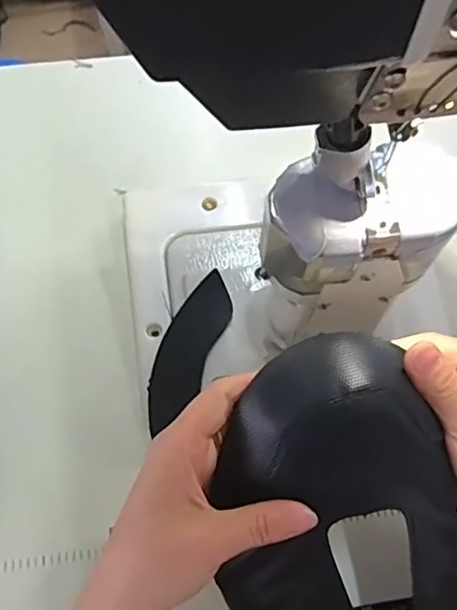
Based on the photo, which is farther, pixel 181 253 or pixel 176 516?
pixel 181 253

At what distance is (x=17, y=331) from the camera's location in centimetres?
45.1

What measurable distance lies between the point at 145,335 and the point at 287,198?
0.203 m

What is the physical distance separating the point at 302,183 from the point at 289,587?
7.97 inches

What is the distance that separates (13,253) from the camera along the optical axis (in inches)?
19.57

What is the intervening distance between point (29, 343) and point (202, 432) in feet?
0.721

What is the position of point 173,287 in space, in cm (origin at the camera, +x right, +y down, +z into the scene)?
(-4.3, -1.3, 45.1)

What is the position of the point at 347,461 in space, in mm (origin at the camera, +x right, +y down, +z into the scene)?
(58, 76, 271)

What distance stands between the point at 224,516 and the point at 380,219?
0.158 metres

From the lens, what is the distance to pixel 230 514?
26.0cm

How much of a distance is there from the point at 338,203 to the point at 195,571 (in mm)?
184

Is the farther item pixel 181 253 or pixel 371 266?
pixel 181 253

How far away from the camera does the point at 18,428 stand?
0.410 metres

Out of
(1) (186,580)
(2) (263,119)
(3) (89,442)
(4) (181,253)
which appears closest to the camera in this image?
(2) (263,119)

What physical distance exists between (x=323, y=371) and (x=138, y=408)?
179 mm

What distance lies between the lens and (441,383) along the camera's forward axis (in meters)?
0.267

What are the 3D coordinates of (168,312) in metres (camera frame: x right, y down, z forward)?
(-0.046, 0.006, 0.445)

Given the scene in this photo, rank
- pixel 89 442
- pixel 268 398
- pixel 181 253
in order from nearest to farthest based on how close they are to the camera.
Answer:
pixel 268 398
pixel 89 442
pixel 181 253

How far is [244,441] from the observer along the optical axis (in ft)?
0.909

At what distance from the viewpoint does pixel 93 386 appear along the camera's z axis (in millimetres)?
425

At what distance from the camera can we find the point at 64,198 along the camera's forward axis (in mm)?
526

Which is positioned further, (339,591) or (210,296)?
(210,296)

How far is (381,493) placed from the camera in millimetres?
269
